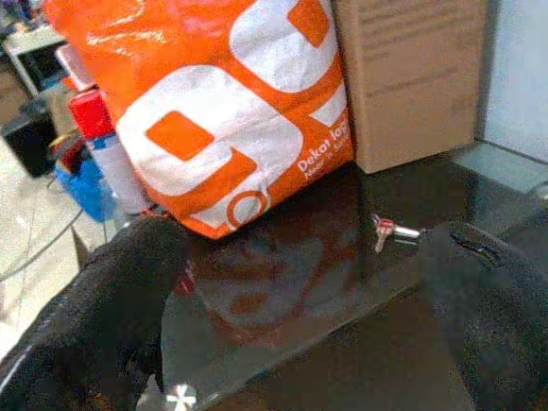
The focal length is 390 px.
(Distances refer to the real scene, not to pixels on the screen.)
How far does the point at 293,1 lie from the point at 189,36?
11.9 cm

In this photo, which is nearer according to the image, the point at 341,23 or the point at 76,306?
the point at 76,306

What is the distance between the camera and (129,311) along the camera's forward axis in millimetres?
71

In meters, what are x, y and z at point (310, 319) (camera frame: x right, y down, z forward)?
(0.038, 0.121, 0.401)

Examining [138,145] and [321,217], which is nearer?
[138,145]

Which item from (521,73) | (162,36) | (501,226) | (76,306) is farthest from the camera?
(521,73)

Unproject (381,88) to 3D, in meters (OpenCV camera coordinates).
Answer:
(0.138, -0.150, 0.499)

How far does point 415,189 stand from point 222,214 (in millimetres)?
266

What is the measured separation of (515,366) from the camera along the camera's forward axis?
0.07 m

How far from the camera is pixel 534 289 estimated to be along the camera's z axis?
68mm

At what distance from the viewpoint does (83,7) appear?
1.274 ft

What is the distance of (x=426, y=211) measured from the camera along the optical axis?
493 mm

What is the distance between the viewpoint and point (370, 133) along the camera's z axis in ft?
1.75

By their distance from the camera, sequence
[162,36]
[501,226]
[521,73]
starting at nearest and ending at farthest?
[162,36]
[501,226]
[521,73]

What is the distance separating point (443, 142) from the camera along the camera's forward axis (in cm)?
57.6

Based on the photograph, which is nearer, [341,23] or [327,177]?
[341,23]

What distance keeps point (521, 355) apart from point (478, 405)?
0.02 metres

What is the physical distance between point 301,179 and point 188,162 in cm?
15.9

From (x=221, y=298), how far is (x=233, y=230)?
103mm

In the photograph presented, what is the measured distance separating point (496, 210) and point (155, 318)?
1.613 ft

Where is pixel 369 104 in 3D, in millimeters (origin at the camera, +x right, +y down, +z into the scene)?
(125, -132, 509)

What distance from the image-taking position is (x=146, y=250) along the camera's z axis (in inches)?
3.19

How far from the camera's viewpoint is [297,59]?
44.9 centimetres
